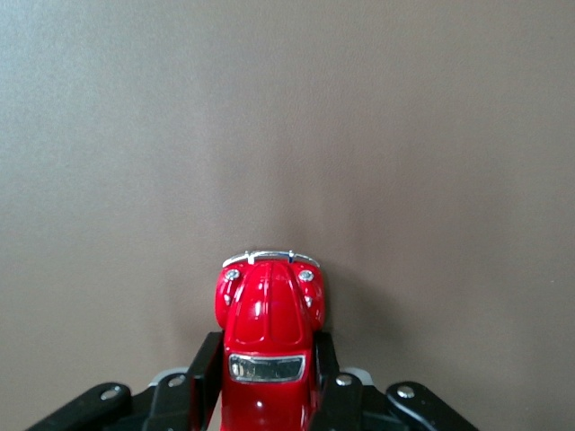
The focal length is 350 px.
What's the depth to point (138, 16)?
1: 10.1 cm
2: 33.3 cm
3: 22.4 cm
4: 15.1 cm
4
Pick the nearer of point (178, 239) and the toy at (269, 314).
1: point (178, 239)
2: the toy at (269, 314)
2
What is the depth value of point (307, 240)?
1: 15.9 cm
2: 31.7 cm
1
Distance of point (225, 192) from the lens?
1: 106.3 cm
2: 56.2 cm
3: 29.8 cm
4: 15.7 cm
4
